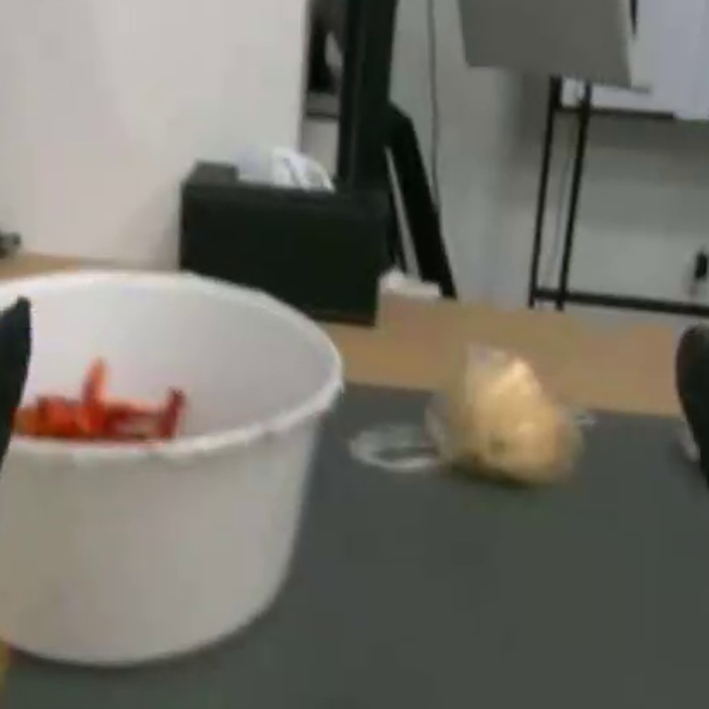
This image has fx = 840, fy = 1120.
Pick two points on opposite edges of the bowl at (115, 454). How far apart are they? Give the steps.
True span ≈ 21.8 cm
Edge pixels: (115, 273), (115, 663)
Span in pixels = 663 - 273 = 390 px
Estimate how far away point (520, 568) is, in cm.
48.5
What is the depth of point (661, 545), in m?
0.52
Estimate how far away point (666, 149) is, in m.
3.08
